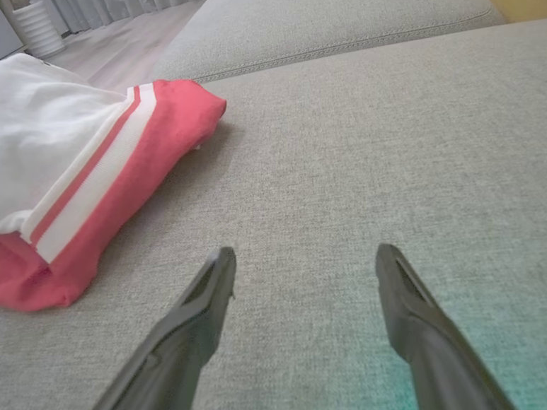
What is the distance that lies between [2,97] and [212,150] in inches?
3.99

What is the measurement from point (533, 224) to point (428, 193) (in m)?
0.042

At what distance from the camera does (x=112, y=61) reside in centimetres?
224.8

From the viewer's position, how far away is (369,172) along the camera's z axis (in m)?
0.169

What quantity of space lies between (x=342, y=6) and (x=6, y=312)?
21.16 inches

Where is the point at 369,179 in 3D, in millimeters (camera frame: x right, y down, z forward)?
(46, -12, 165)

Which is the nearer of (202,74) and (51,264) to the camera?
(51,264)

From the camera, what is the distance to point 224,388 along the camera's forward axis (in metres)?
0.110

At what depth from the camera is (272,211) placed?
6.46 inches

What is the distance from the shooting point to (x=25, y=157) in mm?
152

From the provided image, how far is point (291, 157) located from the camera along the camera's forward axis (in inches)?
7.60

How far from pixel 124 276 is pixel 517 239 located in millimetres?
161

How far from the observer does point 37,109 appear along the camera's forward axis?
175mm

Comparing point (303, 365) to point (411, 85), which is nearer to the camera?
point (303, 365)

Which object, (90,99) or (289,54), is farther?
(289,54)

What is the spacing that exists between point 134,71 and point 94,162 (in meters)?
2.026

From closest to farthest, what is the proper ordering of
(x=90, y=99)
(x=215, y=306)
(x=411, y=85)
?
(x=215, y=306) → (x=90, y=99) → (x=411, y=85)

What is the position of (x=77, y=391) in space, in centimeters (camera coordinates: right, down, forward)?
(-6.9, 6.6, 12.3)

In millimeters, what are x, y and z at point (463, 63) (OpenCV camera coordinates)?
(134, -100, 243)

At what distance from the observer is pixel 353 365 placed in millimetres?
105

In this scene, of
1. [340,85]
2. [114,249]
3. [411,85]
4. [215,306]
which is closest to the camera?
[215,306]

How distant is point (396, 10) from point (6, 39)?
2.882 metres

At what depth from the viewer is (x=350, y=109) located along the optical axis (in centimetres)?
22.0
